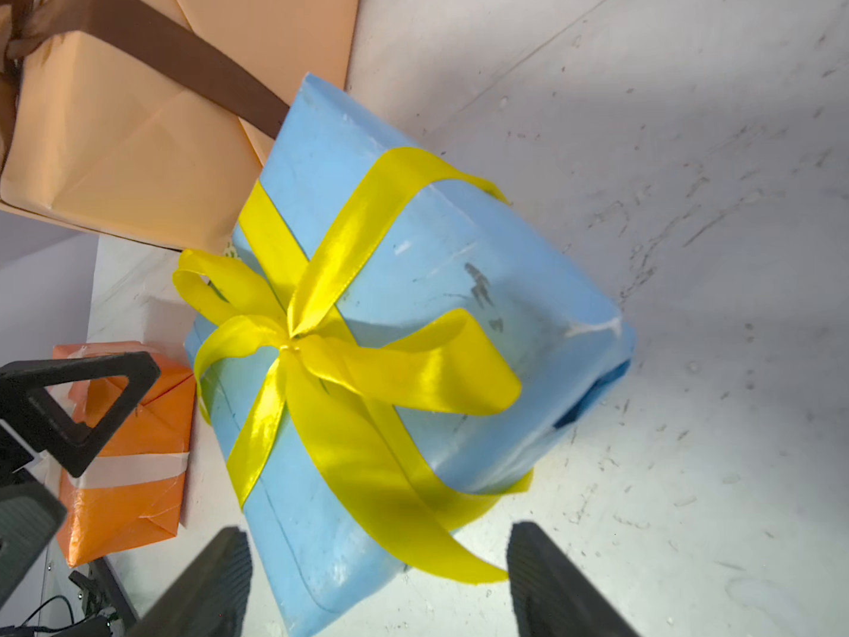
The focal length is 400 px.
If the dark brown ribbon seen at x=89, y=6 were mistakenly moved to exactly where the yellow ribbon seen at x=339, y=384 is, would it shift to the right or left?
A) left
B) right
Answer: B
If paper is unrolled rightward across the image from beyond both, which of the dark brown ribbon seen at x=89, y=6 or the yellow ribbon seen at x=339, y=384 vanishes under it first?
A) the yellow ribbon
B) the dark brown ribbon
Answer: B
